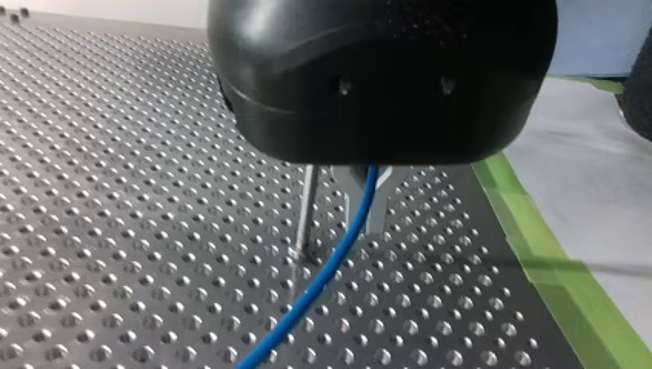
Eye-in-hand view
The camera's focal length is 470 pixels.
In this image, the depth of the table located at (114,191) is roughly 332 mm.
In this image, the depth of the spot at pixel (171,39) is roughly 611 mm.
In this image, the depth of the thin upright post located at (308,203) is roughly 281 mm.
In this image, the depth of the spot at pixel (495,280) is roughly 309 mm.
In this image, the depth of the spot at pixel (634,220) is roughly 405 mm.
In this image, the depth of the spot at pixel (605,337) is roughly 281 mm.
